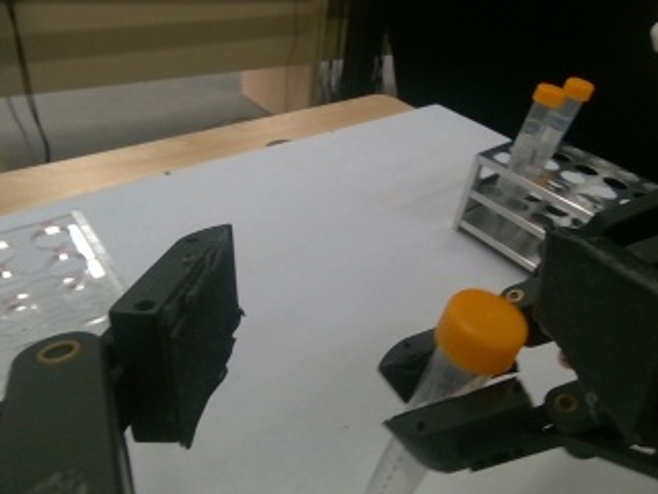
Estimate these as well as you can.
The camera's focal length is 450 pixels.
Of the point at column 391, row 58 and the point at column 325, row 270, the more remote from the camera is the point at column 391, row 58.
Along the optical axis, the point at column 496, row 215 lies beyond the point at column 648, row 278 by 12in.
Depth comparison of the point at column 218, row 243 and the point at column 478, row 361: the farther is the point at column 478, row 361.
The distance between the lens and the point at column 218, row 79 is 98in.
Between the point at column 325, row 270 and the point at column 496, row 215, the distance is 6in.
